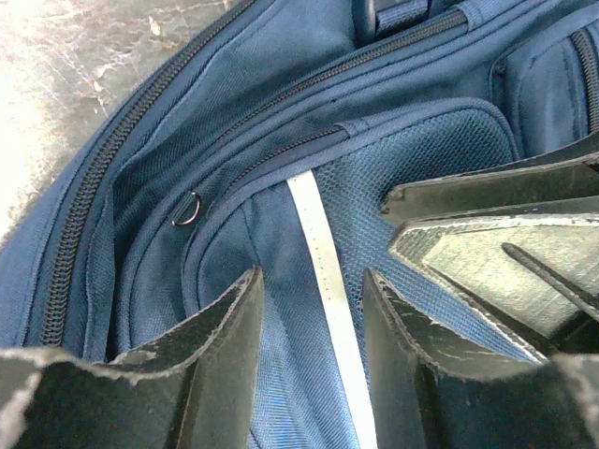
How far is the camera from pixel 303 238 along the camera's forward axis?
0.511 ft

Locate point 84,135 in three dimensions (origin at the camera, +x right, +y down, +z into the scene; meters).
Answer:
(-0.086, -0.036, 0.165)

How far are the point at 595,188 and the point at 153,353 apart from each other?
0.158 meters

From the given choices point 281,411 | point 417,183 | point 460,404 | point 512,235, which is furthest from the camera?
point 281,411

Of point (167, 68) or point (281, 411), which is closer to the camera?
point (167, 68)

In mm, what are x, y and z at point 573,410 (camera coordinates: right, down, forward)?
(21, 15, 30)

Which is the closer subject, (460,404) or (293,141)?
(460,404)

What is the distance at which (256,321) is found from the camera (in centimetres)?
12.2

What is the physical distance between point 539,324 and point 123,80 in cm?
18.4

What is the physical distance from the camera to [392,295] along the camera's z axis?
0.369 ft

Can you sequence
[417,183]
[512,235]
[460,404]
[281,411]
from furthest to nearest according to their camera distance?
[281,411] > [417,183] > [512,235] > [460,404]

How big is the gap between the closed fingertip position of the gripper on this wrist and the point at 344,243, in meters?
0.020

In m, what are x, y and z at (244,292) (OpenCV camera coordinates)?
(-0.015, 0.019, 0.116)

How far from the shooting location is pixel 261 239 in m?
0.155

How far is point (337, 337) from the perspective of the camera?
16.6 centimetres

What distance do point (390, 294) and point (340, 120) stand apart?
0.076 meters

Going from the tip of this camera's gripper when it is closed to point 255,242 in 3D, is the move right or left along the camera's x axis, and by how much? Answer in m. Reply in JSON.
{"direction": "left", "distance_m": 0.021}

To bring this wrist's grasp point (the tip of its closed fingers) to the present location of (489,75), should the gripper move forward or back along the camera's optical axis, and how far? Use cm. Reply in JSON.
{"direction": "forward", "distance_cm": 2.9}

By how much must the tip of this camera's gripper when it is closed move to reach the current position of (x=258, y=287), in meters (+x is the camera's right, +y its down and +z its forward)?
(-0.018, 0.001, -0.017)

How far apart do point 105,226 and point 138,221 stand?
0.055 feet

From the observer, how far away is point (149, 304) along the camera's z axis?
15.4cm

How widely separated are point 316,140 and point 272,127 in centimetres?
1.7

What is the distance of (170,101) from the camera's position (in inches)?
5.38

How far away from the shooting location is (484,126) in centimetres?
16.0

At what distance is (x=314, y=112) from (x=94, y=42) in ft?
0.289

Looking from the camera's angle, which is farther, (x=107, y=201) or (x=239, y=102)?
(x=239, y=102)

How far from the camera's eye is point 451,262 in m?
0.132
